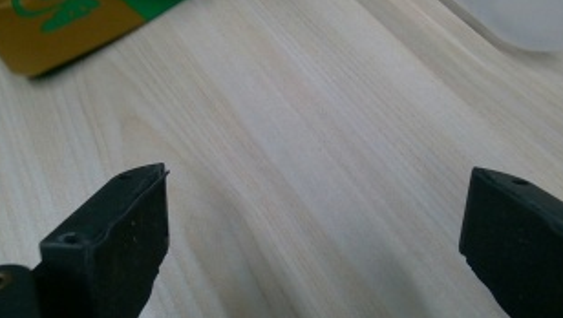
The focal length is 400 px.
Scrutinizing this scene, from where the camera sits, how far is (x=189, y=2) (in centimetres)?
18.4

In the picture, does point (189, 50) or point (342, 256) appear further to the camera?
point (189, 50)

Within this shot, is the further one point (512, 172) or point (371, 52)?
point (371, 52)

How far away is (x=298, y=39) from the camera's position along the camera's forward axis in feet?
0.560

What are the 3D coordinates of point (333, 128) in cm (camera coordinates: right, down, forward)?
(2.0, -1.1, 15.0)

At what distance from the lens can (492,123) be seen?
149 mm

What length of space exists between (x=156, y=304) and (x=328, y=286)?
0.054m

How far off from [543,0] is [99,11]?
17.9cm

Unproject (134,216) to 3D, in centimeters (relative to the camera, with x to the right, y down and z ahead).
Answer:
(-2.7, 1.1, 7.3)

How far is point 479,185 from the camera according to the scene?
90mm

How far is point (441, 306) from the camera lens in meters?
0.121

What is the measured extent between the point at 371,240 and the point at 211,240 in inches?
2.08

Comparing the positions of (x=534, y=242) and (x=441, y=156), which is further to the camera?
(x=441, y=156)

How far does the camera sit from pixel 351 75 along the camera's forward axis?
0.161m

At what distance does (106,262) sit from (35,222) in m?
0.093

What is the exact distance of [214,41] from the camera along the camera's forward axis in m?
0.172

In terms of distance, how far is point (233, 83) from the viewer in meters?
0.161

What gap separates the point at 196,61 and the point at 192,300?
0.096 m

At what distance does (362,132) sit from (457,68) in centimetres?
5.0

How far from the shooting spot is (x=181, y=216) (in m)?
0.136

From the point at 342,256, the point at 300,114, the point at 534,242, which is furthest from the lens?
the point at 300,114

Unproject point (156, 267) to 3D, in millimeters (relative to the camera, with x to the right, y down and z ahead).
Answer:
(-27, 23, 85)

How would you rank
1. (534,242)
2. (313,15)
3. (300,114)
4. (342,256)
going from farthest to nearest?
(313,15) > (300,114) > (342,256) > (534,242)
